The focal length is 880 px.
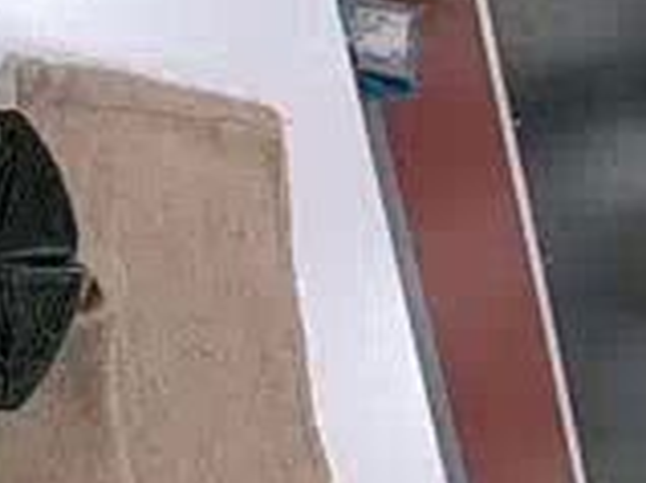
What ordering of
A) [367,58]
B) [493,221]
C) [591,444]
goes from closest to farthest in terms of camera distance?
[367,58], [493,221], [591,444]

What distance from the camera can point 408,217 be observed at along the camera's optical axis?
2334mm

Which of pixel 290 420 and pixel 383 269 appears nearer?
pixel 290 420

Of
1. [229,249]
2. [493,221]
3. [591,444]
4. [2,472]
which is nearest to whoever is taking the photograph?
[2,472]

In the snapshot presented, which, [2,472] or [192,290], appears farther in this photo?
[192,290]

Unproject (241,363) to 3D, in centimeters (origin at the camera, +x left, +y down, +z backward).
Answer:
(3.8, 5.9, -42.5)

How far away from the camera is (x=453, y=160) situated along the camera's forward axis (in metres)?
2.65

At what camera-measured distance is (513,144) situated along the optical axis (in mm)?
3097

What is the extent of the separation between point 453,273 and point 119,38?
7.164 feet

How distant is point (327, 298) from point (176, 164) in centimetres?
13.7

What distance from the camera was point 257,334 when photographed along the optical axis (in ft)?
1.44

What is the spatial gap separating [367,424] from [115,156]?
9.14 inches

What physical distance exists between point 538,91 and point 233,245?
10.406 feet

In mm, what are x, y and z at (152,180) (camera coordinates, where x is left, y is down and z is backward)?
(74, -27, -392)

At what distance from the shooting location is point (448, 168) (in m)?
2.62

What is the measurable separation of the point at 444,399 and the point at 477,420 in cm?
23.0

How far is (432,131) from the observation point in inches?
100.07

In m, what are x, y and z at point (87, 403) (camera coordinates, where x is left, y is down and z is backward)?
(0.086, 0.060, -0.328)

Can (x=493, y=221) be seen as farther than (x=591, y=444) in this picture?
No

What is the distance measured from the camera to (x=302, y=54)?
0.52 m

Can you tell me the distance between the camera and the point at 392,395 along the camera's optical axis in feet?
1.79

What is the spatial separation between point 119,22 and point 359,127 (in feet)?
0.63

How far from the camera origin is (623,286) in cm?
409.7
